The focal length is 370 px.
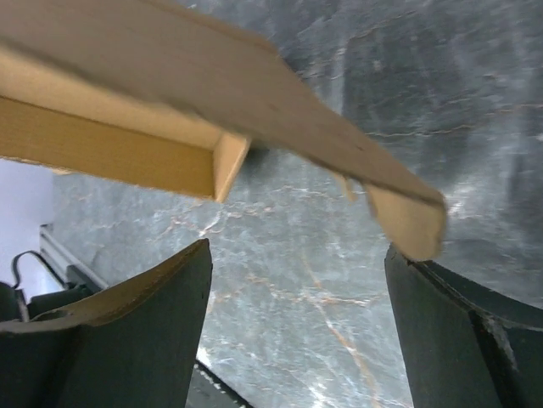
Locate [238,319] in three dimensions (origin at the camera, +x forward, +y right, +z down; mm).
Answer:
(267, -23, 83)

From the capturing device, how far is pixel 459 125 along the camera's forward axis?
5.71 inches

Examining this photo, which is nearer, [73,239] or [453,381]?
[453,381]

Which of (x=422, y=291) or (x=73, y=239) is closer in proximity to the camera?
(x=422, y=291)

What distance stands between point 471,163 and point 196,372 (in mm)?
277

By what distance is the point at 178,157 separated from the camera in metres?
0.248

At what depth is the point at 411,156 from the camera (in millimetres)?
162

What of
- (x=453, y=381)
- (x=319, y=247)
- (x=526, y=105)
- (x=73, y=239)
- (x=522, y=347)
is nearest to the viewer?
(x=522, y=347)

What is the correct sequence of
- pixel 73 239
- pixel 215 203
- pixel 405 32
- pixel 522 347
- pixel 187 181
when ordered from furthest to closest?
pixel 73 239 > pixel 215 203 > pixel 187 181 > pixel 405 32 > pixel 522 347

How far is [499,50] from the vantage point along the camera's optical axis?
13.2 cm

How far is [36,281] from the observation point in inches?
28.36

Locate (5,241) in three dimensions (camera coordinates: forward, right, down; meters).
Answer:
(0.704, -0.482, 0.069)

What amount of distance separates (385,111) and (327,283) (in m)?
0.096

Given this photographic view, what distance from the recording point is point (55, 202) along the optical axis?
645 millimetres

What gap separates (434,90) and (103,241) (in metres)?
0.436

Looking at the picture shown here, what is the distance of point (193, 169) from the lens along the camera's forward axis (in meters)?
0.249

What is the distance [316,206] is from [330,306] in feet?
0.185

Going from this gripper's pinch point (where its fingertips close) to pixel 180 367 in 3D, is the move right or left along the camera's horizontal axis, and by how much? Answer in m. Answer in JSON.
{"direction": "left", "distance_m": 0.038}

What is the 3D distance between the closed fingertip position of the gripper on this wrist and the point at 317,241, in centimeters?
6.0

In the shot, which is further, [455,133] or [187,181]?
[187,181]

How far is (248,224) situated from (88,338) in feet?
0.619

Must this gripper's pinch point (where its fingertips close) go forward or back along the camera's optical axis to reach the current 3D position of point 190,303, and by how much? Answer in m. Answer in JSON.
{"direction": "back", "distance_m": 0.027}

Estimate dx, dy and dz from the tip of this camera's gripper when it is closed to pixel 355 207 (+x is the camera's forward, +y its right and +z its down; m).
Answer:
(0.037, 0.033, -0.015)

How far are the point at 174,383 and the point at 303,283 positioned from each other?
0.389 ft

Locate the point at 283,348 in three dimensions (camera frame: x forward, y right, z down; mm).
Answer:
(232, 8, 91)

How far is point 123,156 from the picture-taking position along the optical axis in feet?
0.766

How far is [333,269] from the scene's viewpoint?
19.9 cm
